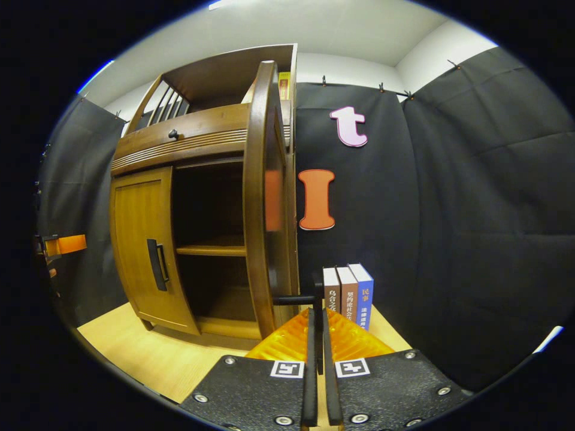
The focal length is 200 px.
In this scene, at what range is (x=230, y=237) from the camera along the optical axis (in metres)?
0.681

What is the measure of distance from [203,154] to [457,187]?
96.8cm

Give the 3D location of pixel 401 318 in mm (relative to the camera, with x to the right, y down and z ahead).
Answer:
(659, 707, 838)

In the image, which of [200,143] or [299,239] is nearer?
[200,143]

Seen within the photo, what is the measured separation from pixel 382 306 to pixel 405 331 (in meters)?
0.292

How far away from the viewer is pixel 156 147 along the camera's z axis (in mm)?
394

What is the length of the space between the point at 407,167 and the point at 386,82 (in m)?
0.853

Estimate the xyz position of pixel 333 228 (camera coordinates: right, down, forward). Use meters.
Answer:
(0.238, 0.075, 0.961)

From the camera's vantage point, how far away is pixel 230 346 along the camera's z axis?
489 mm

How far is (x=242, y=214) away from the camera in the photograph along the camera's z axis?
31.41 inches

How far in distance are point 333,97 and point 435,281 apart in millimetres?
1324

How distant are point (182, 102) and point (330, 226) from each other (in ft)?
3.748

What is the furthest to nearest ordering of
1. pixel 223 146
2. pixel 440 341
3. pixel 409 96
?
pixel 409 96 > pixel 440 341 > pixel 223 146

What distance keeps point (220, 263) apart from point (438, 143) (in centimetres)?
129.4

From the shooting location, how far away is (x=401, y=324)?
831mm

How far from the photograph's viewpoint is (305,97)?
3.210ft

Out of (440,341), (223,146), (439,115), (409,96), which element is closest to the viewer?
(223,146)

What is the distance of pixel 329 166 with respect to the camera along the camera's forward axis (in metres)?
0.955

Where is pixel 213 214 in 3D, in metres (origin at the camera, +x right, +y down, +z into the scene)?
(-0.330, -0.006, 0.808)

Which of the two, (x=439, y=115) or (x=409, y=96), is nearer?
(x=439, y=115)

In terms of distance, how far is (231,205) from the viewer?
80.3 centimetres

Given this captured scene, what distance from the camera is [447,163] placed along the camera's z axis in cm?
64.2

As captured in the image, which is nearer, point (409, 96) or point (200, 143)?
point (200, 143)
